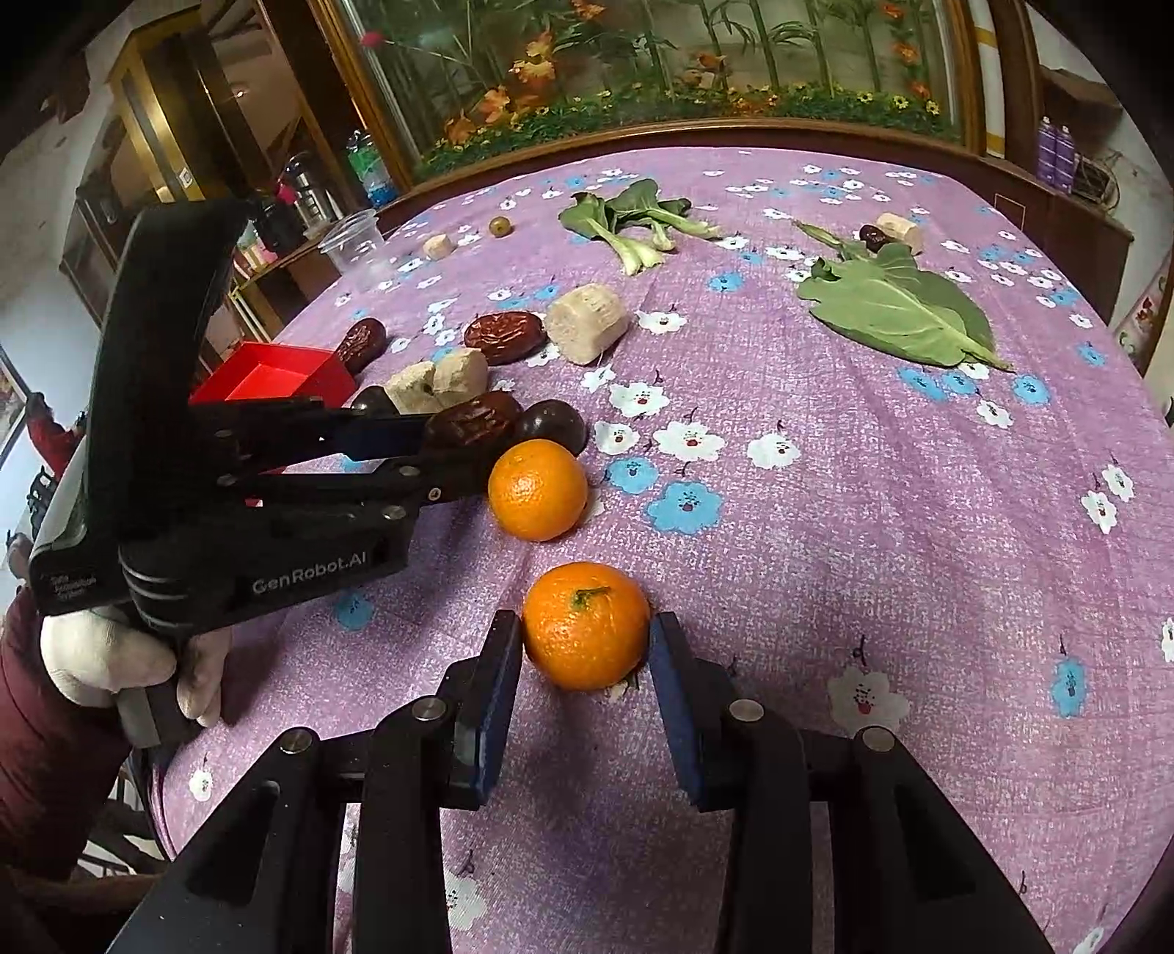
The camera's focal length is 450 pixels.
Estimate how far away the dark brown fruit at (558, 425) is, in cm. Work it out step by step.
Actual size ≈ 2.7 cm
Edges: (521, 416), (587, 433)
Size in the image = √((587 - 521)² + (433 - 416)²) = 68 px
Distance from the camera = focal length · actual size / size in the image = 450 · 2.7 / 68 = 17.9 cm
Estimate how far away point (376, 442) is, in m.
0.177
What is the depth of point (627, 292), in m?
0.255
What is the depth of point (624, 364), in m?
0.213
